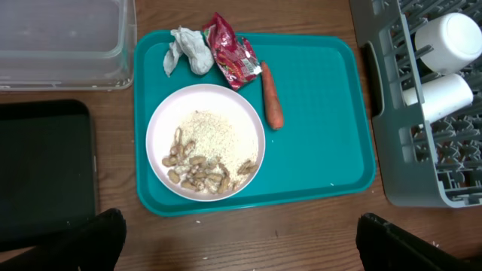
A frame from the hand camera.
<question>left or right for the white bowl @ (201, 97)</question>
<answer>Confirmed: left.</answer>
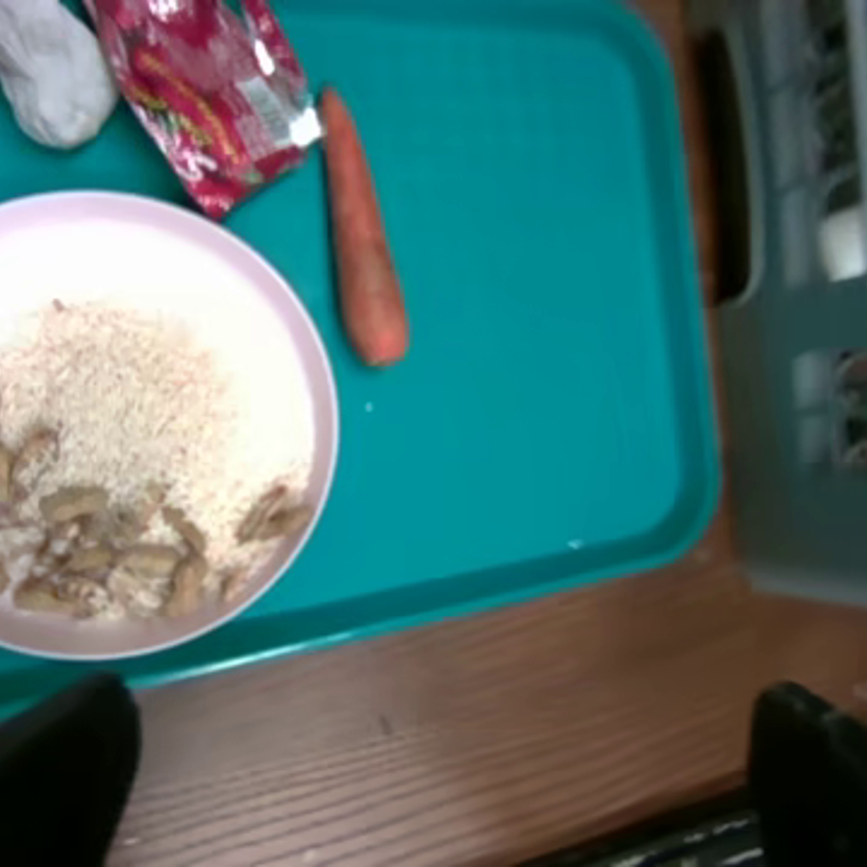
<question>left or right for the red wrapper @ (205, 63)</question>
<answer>Confirmed: left.</answer>
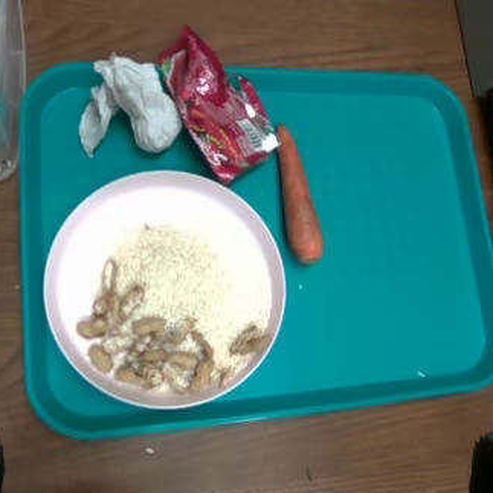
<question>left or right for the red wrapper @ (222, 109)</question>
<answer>Confirmed: left.</answer>
